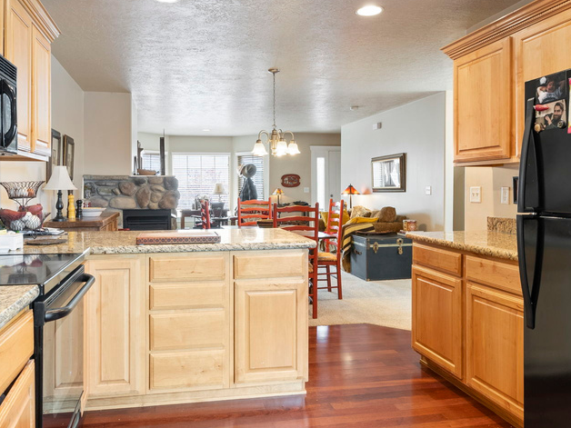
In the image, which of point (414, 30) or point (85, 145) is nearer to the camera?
point (414, 30)

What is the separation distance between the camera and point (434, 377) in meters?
3.07

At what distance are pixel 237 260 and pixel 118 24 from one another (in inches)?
83.5

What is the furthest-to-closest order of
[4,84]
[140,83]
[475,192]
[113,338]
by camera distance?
[140,83]
[475,192]
[113,338]
[4,84]

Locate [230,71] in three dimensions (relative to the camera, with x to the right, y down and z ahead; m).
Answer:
(-0.60, -1.54, 4.91)

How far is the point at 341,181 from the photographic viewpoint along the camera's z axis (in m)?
10.0

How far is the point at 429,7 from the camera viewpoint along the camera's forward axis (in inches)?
128

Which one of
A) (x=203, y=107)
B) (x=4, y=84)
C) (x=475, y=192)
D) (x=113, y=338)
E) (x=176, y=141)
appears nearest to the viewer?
(x=4, y=84)

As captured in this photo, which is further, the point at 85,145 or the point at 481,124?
the point at 85,145

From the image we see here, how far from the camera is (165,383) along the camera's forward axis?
2.51 metres

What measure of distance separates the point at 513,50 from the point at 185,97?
14.7 ft

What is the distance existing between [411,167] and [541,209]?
5.23 meters

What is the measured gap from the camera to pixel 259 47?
13.4 ft

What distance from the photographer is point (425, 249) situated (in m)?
3.07

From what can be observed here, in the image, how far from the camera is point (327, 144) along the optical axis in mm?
10706

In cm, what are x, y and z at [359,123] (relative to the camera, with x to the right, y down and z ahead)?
(137, -171, 870)

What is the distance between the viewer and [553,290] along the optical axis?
1.87m

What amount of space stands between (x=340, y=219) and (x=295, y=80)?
1.74 metres

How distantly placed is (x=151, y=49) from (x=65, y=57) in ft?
2.84

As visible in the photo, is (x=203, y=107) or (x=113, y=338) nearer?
(x=113, y=338)

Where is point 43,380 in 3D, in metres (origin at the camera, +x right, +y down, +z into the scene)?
(-0.79, 0.54, 1.47)

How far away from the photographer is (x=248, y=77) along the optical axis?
5199 millimetres

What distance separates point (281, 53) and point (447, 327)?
2.79 m
